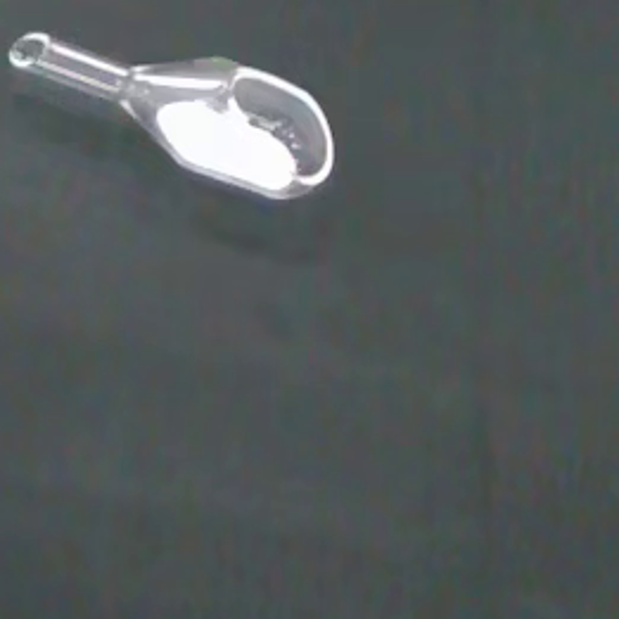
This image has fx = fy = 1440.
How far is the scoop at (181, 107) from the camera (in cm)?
45.9
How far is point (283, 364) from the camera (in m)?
0.453
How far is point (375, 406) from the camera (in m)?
0.462
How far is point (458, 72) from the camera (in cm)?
52.0
